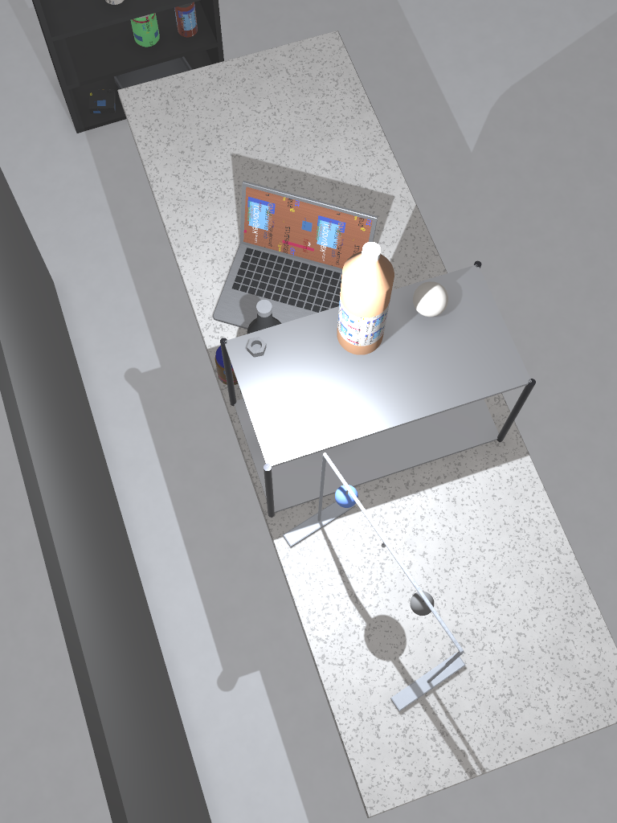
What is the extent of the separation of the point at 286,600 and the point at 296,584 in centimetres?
81.2

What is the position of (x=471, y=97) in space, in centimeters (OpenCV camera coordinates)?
(56.6, -108.6, 347.4)

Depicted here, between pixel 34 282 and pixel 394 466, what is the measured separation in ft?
3.493

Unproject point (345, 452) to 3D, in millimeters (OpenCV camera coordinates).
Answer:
(80, 87, 2142)

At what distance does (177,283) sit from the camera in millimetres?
3198

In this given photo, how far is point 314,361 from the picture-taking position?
1.882 m

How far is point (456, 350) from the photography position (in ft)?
6.215

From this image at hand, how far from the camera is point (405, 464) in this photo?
2.134 m

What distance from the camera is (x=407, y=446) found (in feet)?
7.049

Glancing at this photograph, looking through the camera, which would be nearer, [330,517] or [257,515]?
[330,517]

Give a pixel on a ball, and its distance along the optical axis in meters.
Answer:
(420,604), 1.629 meters

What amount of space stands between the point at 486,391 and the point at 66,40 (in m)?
2.123

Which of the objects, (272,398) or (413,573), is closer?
(272,398)

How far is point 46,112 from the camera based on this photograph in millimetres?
3430

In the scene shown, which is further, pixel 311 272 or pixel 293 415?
pixel 311 272

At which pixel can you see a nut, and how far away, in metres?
(256, 341), 1.885 metres

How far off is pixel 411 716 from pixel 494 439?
0.604m

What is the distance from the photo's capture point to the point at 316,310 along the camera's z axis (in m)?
2.258

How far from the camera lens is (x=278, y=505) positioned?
2.098 metres
